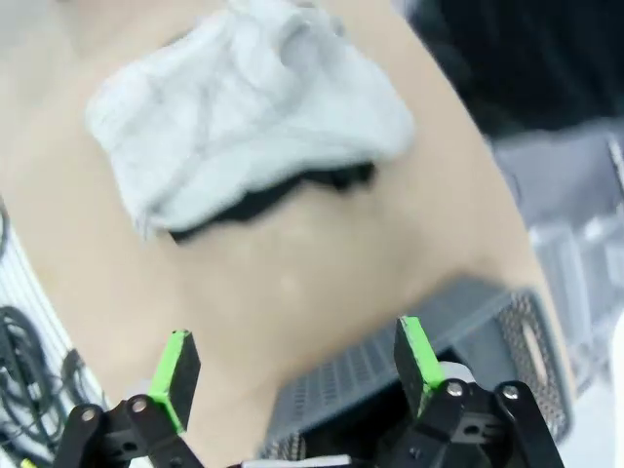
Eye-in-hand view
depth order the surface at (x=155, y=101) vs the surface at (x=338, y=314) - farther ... the surface at (x=338, y=314)
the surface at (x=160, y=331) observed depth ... 15.8 inches
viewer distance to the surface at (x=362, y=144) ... 13.1 inches
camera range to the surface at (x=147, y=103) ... 12.5 inches
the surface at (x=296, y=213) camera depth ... 15.3 inches
